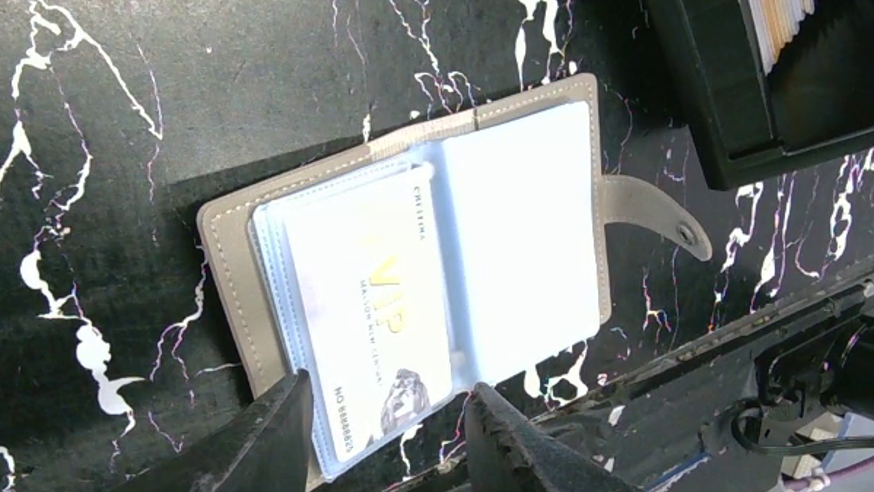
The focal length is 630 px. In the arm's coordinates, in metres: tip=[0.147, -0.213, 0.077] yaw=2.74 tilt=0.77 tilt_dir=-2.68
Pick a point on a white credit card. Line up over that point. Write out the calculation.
White credit card: at (365, 243)
Where the gripper would land: (299, 330)
Gap right in the picture ≈ 0.023 m
Gap up in the picture ≈ 0.024 m
Picture right, in the arm's axes = (cos(yaw), sin(yaw)) = (cos(2.74), sin(2.74)) = (-0.920, 0.391)
Picture up, in the arm's axes = (-sin(yaw), cos(yaw)) = (-0.391, -0.920)
Move = gap right × picture right + gap up × picture up = 0.023 × (-0.920, 0.391) + 0.024 × (-0.391, -0.920) = (-0.031, -0.013) m
New position = tip + move = (0.147, -0.213) + (-0.031, -0.013) = (0.116, -0.226) m
Distance to move = √((-0.031)² + (-0.013)²) = 0.034 m
Already lined up (within 0.02 m)? 0.034 ≥ 0.02, so no
